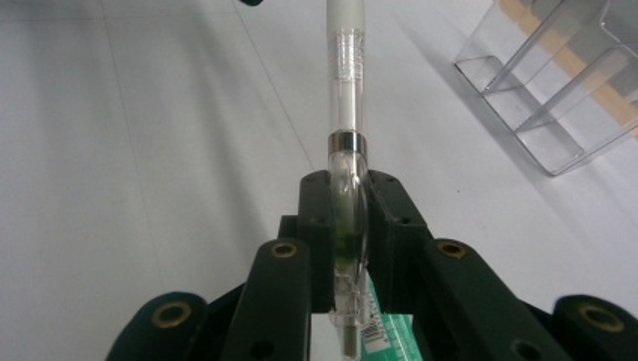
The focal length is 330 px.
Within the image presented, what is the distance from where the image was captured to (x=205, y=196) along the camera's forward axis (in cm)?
16.9

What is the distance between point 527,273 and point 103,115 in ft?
0.847

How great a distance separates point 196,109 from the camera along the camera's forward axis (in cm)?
19.7

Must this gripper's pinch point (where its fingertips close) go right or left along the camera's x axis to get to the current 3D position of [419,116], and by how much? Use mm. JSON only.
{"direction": "right", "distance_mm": 65}

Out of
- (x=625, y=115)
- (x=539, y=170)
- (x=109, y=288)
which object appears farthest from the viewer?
(x=539, y=170)

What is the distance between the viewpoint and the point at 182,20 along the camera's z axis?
0.234m

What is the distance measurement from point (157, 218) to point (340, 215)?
10.9 centimetres

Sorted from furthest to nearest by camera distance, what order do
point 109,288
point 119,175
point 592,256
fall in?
point 592,256, point 119,175, point 109,288

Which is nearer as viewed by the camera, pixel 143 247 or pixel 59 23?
pixel 143 247

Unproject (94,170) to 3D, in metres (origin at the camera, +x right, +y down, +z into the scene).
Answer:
(-0.112, -0.005, 0.163)

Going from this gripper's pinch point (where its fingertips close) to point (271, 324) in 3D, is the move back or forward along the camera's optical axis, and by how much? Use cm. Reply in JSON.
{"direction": "back", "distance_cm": 6.3}

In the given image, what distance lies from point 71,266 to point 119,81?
0.111 m

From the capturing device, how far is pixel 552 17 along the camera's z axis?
8.16 inches

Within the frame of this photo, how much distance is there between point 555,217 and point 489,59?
0.127m

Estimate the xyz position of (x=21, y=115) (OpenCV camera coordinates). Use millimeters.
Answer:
(-154, -34, 169)

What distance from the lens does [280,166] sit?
0.189 meters

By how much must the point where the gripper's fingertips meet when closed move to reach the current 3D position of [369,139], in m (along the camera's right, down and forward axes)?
(0.025, -0.033, 0.104)

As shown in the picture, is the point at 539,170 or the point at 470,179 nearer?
the point at 470,179

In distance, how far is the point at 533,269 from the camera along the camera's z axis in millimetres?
193

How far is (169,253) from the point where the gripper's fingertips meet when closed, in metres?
0.091

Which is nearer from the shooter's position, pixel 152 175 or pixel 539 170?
pixel 152 175

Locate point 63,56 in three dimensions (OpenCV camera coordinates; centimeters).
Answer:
(-15.2, -7.4, 19.3)

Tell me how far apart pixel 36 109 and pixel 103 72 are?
4.0 centimetres

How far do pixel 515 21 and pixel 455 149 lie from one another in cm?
10.0

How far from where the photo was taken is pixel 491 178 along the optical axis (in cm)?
22.4

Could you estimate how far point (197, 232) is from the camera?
0.159 metres

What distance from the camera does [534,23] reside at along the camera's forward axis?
0.218 metres
